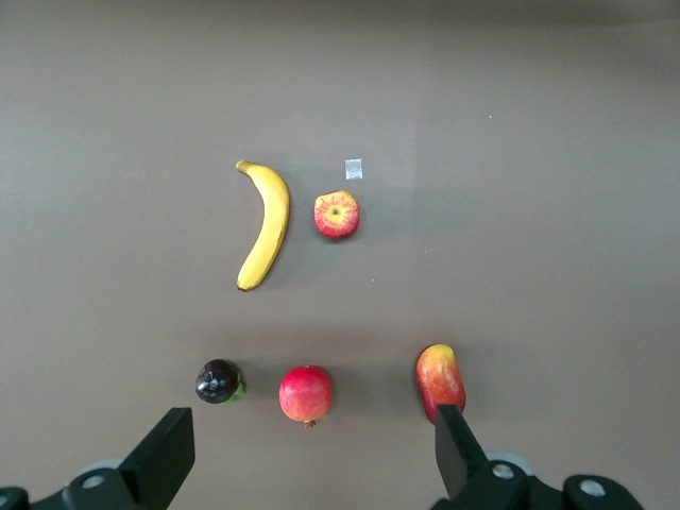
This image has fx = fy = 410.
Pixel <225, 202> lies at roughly 62.0 cm from the camera.
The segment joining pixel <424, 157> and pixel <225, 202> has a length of 30.4 cm.
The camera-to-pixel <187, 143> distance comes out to 61.5 cm.
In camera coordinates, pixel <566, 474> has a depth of 63.8 cm.
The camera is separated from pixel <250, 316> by 63.1 cm.
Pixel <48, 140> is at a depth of 61.8 cm.
